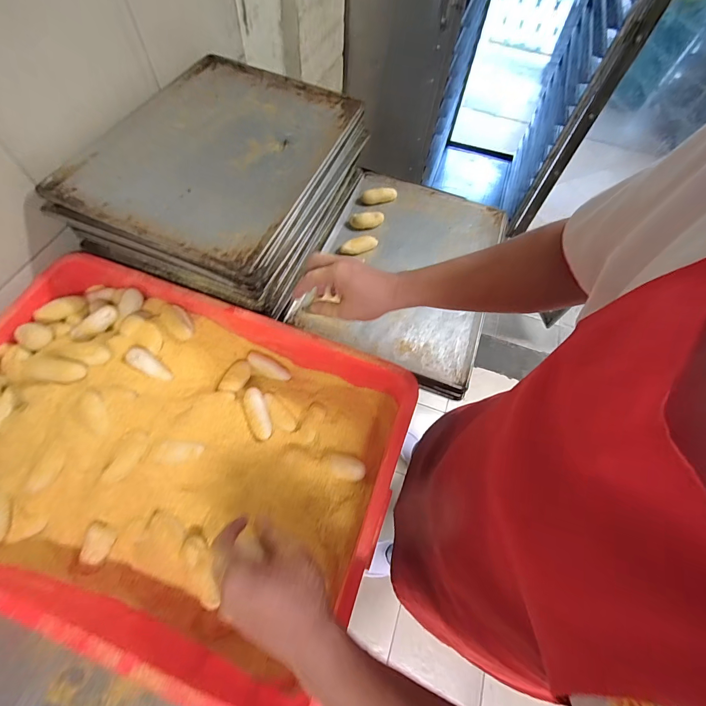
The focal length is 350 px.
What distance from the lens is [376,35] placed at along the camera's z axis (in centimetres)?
128.1

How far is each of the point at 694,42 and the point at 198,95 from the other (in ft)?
4.230

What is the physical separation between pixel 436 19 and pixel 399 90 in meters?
0.271

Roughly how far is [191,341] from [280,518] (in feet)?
1.028

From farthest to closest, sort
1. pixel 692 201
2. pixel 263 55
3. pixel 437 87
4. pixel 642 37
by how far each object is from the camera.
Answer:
pixel 437 87 → pixel 642 37 → pixel 263 55 → pixel 692 201

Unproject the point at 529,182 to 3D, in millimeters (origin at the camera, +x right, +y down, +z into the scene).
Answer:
(826, -797, 1615)

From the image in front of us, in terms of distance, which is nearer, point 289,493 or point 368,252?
point 289,493

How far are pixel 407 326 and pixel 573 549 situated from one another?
1.502 feet

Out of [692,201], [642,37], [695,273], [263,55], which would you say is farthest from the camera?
[642,37]

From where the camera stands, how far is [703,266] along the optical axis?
0.181 metres

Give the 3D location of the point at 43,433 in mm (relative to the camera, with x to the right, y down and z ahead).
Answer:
(-394, 103, 440)

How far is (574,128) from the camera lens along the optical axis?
1.310 metres

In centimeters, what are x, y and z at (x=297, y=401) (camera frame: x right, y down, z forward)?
(-8.9, 7.8, 55.3)

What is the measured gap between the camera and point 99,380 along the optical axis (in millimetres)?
467

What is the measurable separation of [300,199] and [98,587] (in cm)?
59.7

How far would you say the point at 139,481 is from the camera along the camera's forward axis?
450mm

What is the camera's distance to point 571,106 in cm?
130.7

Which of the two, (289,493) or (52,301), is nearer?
(289,493)

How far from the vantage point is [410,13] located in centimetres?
118.5

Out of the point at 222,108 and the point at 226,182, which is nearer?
the point at 226,182

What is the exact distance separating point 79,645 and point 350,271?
1.611 ft

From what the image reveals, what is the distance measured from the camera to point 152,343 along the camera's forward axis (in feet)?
1.722

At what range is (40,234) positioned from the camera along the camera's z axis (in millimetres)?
534
